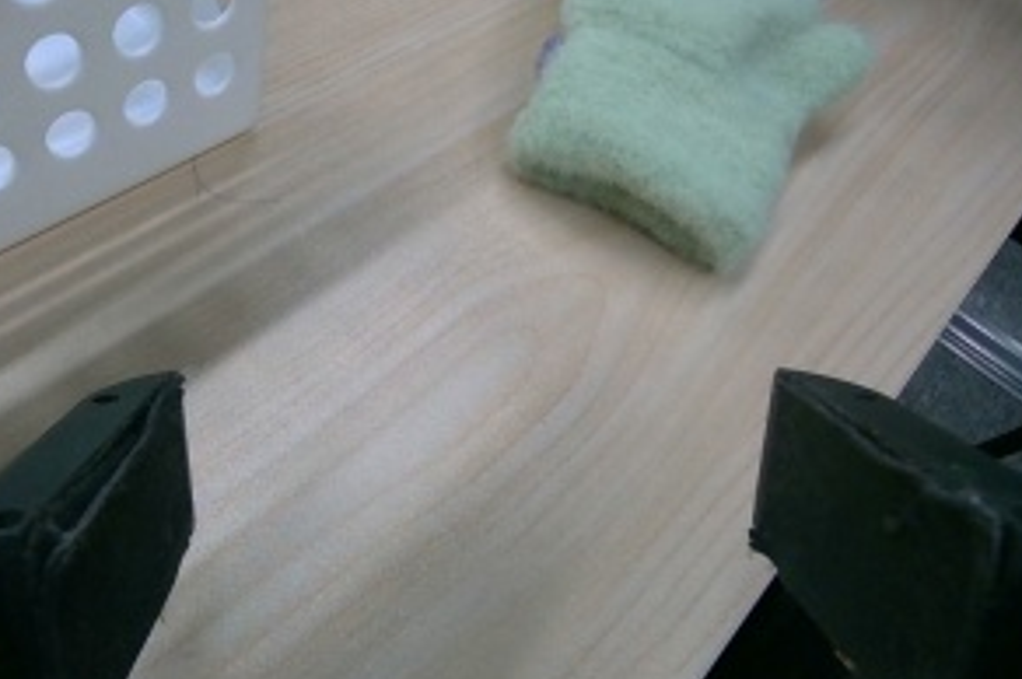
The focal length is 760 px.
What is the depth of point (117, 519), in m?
0.074
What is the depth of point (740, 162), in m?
0.180
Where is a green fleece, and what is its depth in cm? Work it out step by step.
Location: (698, 64)
Opposite edges: (564, 15), (797, 129)
Span in the image = sqrt((797 - 564)^2 + (129 - 15)^2) = 259 px
True span ≈ 6.6 cm
Depth = focal length * true span / span in the image = 760 * 6.6 / 259 = 19.4 cm
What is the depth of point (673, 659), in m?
0.125
